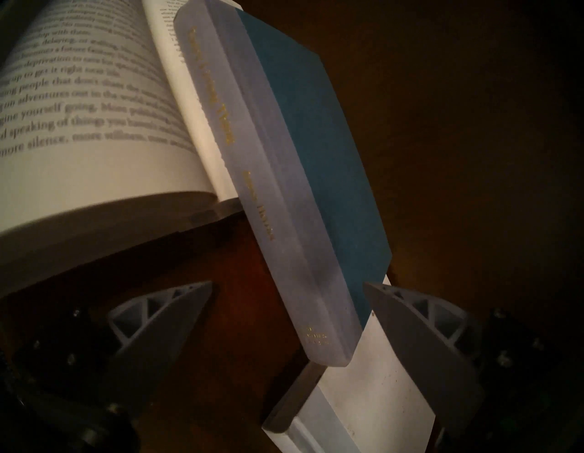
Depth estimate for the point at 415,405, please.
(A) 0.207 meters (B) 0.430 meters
A

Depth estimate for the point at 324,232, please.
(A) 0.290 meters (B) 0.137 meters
B

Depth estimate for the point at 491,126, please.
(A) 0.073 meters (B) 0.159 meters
B

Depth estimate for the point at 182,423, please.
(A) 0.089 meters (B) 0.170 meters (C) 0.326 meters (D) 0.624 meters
A

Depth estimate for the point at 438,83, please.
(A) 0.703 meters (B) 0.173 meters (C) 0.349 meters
B

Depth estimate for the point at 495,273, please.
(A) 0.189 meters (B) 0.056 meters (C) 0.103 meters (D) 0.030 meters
A

